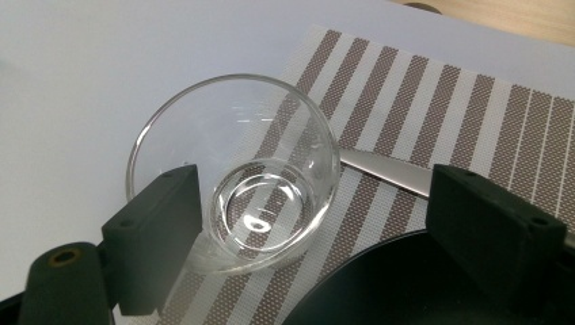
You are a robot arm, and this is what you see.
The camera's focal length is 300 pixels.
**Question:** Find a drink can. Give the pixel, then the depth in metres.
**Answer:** This image doesn't seem to have a drink can in it.

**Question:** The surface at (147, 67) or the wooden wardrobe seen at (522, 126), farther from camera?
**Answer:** This image doesn't seem to have a wooden wardrobe in it.

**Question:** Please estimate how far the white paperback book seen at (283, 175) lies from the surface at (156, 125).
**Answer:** I can't find the white paperback book in this picture.

